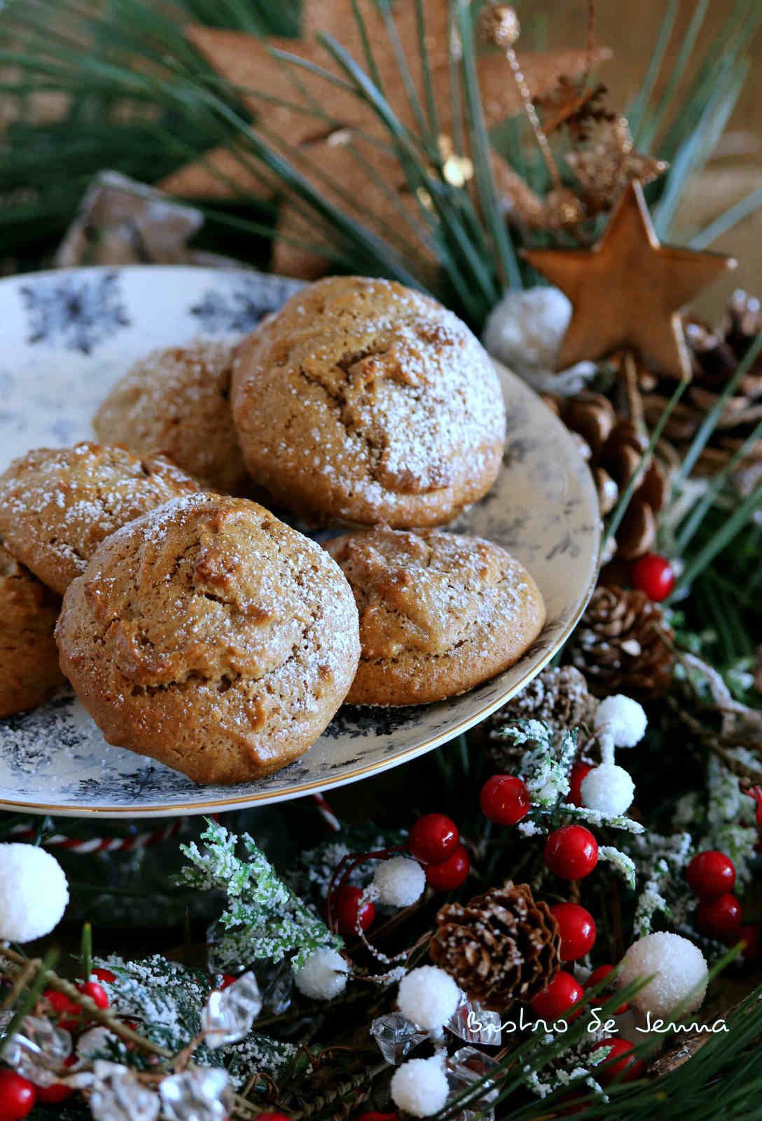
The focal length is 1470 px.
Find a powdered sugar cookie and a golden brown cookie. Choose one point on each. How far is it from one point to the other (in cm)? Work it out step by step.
Powdered sugar cookie: at (369, 405), depth ≈ 32.8 cm
Golden brown cookie: at (211, 638), depth ≈ 28.4 cm
Offset across the image ≈ 5.8 cm
Depth offset = 32.8 - 28.4 = 4.4 cm
Straight-line distance = √(offset across the image² + depth offset²) = √(5.8² + 4.4²) = 7.3 cm
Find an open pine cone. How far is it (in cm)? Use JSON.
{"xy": [615, 466], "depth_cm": 38.6}
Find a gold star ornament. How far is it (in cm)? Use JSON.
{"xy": [629, 291], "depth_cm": 38.4}
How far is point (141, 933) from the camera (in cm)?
31.9
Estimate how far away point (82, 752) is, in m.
0.308
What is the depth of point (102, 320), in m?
0.418
